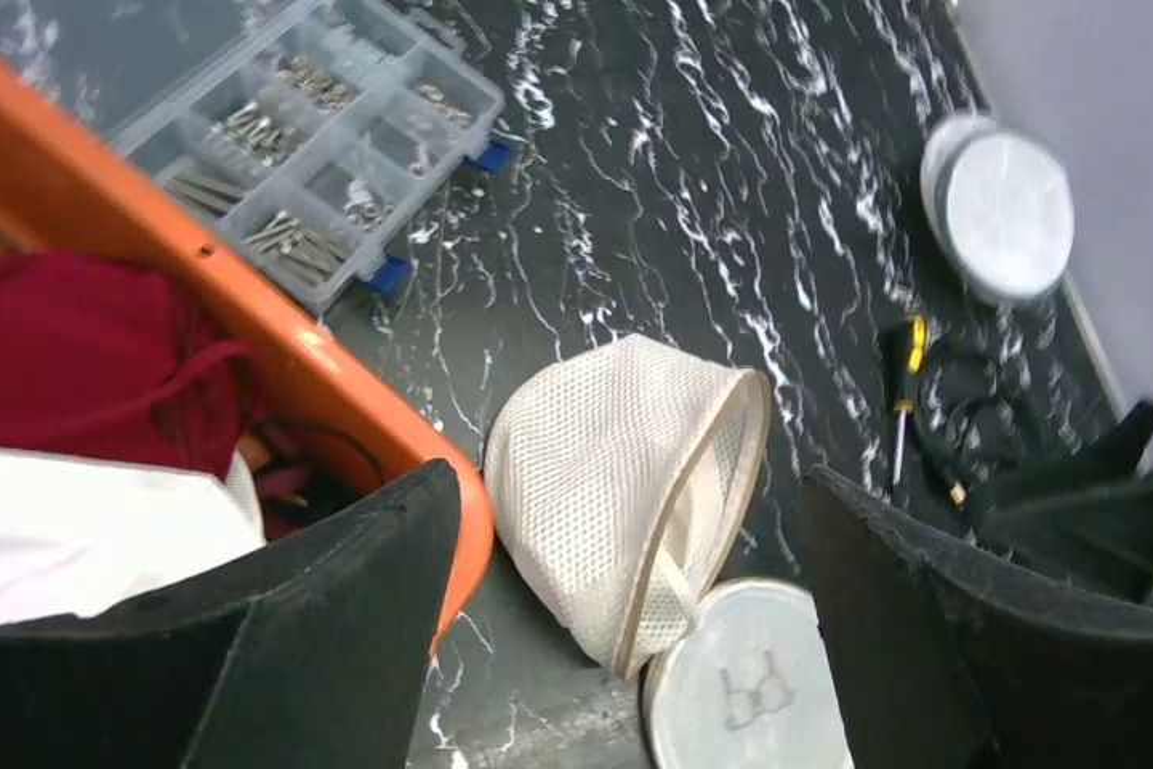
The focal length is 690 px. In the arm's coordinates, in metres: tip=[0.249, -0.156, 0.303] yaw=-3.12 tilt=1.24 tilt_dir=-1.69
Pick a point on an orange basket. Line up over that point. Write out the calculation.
Orange basket: at (63, 196)
Spot straight below the gripper: (479, 556)
Gap right in the picture: about -0.197 m
Gap up in the picture: about 0.154 m
Picture right, in the arm's axes = (cos(yaw), sin(yaw)) = (cos(-3.12), sin(-3.12)) = (-1.000, -0.022)
Picture up, in the arm's axes = (-sin(yaw), cos(yaw)) = (0.022, -1.000)
Move = gap right * picture right + gap up * picture up = -0.197 * (-1.000, -0.022) + 0.154 * (0.022, -1.000) = (0.200, -0.150) m
New position = tip + move = (0.249, -0.156) + (0.200, -0.150) = (0.449, -0.306) m
Distance to move = sqrt(0.200^2 + (-0.150)^2) = 0.250 m
Already lined up (within 0.02 m)? 0.250 >= 0.02, so no
